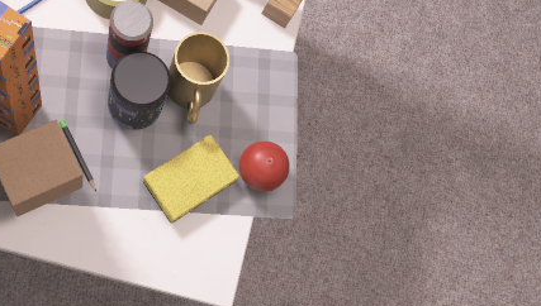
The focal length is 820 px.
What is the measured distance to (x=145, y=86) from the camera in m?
0.999

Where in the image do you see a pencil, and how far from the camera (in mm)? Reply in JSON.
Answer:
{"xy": [77, 153], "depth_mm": 1063}

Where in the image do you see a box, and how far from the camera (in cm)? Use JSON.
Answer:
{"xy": [36, 167], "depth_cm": 97.2}

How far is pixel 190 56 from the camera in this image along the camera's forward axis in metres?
1.111

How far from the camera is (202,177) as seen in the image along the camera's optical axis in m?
1.072

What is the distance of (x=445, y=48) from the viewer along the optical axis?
207.4 cm

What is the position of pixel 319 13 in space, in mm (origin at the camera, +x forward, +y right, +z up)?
(2018, 120, 343)

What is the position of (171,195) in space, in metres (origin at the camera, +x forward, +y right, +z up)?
(1.057, -0.129, -0.055)

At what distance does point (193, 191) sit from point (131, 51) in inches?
7.82

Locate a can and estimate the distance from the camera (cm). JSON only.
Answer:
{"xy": [128, 30], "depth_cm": 98.6}

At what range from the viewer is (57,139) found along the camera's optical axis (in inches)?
38.81

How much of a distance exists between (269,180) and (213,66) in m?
0.177

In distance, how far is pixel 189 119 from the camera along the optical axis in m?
1.057

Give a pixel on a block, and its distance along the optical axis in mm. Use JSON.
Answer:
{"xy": [283, 4], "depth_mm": 1147}

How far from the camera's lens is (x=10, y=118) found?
982mm

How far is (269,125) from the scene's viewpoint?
1.142 m
